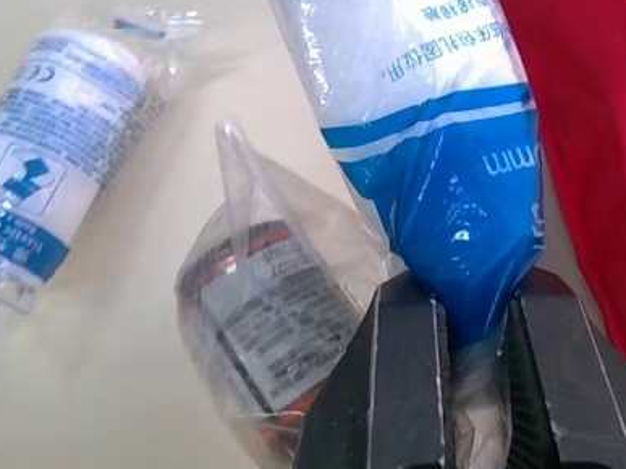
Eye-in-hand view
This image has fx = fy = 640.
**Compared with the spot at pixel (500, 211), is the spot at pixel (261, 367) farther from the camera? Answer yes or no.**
Yes

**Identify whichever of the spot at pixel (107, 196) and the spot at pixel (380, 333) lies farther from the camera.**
The spot at pixel (107, 196)

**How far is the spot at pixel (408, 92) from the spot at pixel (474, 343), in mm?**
34 mm

